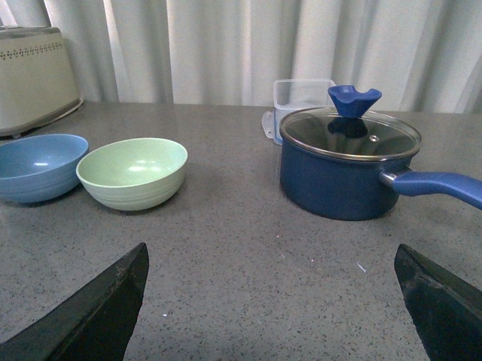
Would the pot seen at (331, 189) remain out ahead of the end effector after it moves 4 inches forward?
yes
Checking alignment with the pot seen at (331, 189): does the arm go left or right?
right
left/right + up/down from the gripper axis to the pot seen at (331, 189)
right by 3.8 inches; down by 4.3 inches
